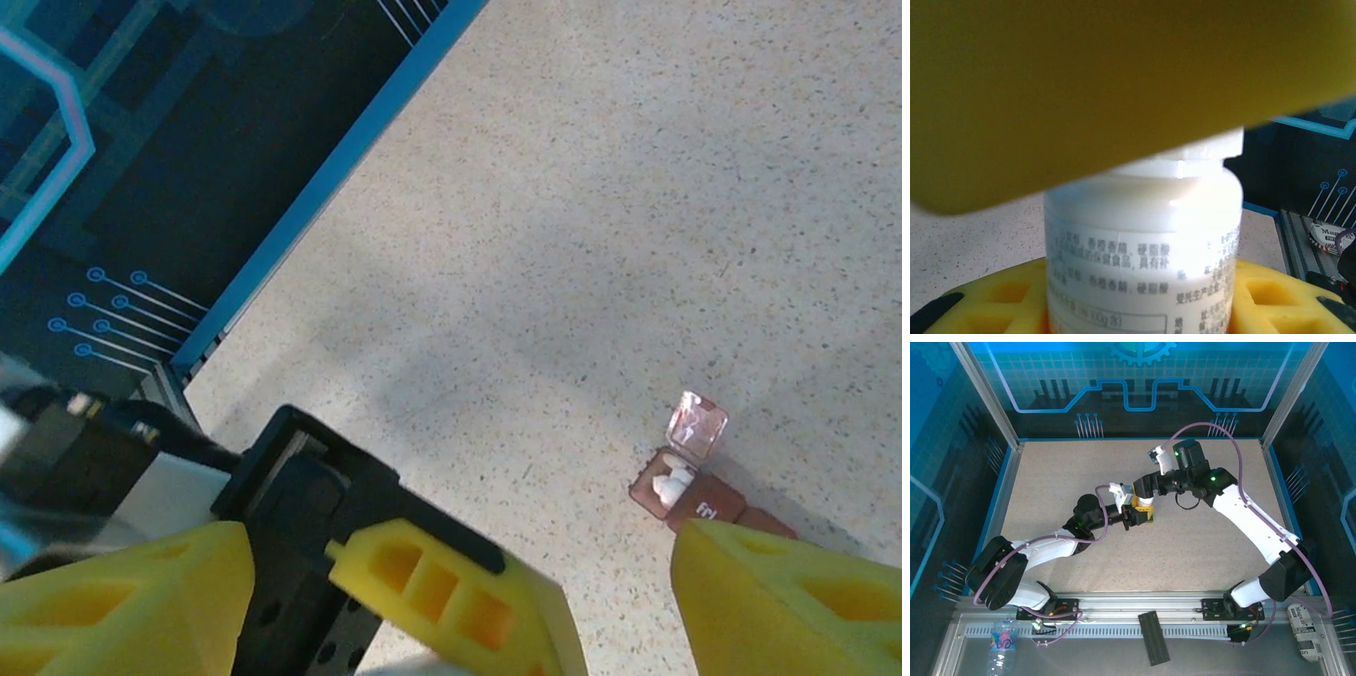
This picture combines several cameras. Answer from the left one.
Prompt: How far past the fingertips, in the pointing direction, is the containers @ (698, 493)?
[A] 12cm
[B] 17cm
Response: [B]

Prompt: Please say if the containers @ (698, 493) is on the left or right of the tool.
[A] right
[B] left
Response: [A]

